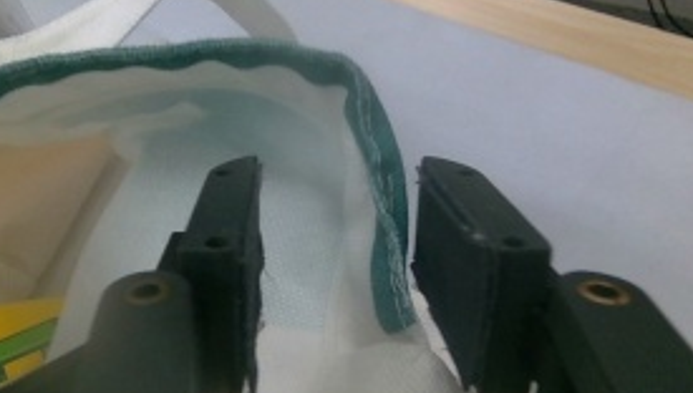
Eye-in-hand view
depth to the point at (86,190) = 228 mm
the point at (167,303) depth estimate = 61 mm
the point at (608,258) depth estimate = 206 mm
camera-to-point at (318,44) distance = 312 mm
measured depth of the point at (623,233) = 211 mm
